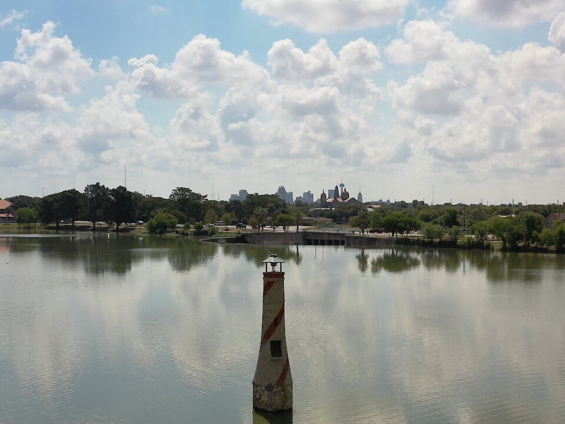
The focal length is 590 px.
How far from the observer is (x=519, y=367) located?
26283mm

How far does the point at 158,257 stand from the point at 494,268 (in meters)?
39.7

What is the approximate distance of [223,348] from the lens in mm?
28456

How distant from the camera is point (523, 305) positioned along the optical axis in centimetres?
4103

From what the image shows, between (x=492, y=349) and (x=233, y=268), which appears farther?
(x=233, y=268)

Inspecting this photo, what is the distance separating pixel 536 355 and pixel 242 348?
1403cm

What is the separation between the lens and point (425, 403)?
21822 mm

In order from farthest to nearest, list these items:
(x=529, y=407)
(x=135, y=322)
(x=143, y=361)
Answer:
1. (x=135, y=322)
2. (x=143, y=361)
3. (x=529, y=407)

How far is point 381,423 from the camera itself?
1996 centimetres

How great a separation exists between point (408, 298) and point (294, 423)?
85.4 ft

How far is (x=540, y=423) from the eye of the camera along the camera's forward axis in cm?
2022

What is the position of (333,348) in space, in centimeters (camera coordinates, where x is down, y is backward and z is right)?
(663, -2853, 246)

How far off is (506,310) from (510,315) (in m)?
1.67

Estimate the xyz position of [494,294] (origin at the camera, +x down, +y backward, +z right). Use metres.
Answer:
(6.45, -46.43, 16.65)

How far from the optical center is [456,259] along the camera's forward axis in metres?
74.7

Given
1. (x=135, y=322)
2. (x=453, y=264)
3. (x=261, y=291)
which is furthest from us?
(x=453, y=264)

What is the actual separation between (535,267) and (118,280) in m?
43.7

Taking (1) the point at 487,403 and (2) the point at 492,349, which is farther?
(2) the point at 492,349

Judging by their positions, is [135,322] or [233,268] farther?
[233,268]

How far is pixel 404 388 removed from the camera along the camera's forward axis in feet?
76.3

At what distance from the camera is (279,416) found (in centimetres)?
2027

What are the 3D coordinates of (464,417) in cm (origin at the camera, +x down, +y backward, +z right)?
(722, -2078, 640)

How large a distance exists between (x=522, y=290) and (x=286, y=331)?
25.3 m
